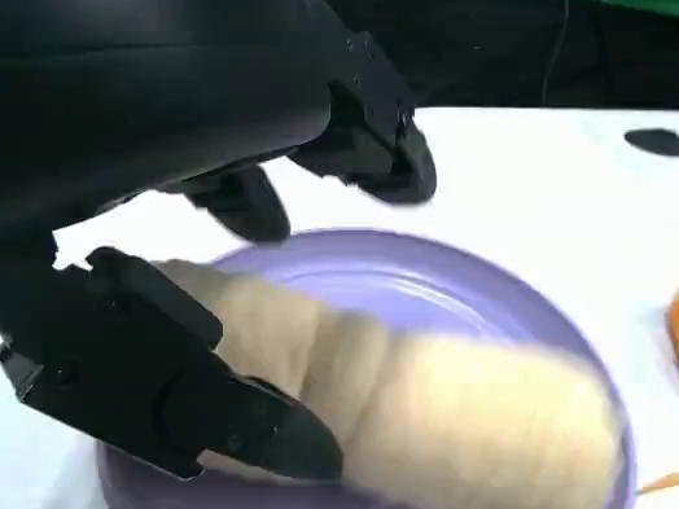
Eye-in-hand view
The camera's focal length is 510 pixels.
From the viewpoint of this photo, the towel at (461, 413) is fifteen centimetres away.
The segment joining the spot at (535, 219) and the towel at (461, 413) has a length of twenty-three centimetres.
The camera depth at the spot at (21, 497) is eighteen centimetres.
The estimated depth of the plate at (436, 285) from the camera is twenty-six centimetres.
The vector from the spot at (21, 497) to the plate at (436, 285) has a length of twenty centimetres.
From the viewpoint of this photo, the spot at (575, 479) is fourteen centimetres away.
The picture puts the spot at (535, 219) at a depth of thirty-four centimetres.
